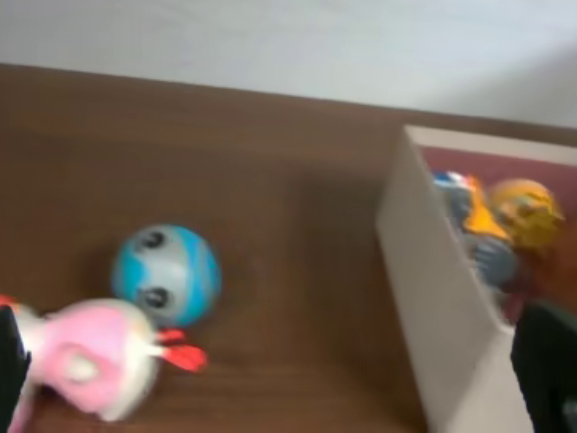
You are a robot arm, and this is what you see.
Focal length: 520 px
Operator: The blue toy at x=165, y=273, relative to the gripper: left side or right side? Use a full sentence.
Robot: For alignment with the blue toy at x=165, y=273, the direction of travel is left.
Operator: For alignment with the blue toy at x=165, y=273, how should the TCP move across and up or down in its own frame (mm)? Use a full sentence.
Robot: The sideways and vertical offset from the gripper's axis to the blue toy at x=165, y=273 is 58 mm to the left and 109 mm down.
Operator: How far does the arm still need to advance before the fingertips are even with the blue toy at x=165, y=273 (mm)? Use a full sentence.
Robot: Along where the gripper points, the separation between its tips and the blue toy at x=165, y=273 is 146 mm.
